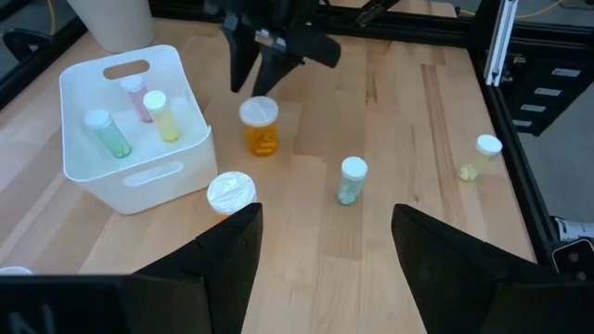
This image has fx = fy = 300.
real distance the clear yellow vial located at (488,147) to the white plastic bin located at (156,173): 35.8cm
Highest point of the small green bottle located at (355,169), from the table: 6.2cm
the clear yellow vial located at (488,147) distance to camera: 33.3cm
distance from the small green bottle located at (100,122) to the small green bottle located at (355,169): 28.7cm
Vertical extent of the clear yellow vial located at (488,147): 6.3cm
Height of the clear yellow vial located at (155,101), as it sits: 7.2cm
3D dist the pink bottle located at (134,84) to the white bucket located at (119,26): 19.5cm
